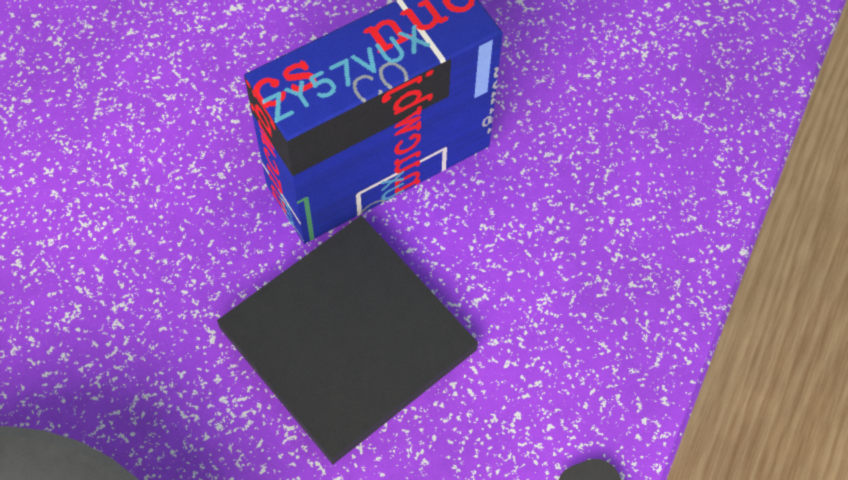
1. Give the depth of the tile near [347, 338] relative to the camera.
439 millimeters
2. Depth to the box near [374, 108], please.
409 millimeters
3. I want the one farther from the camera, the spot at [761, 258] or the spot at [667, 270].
the spot at [761, 258]
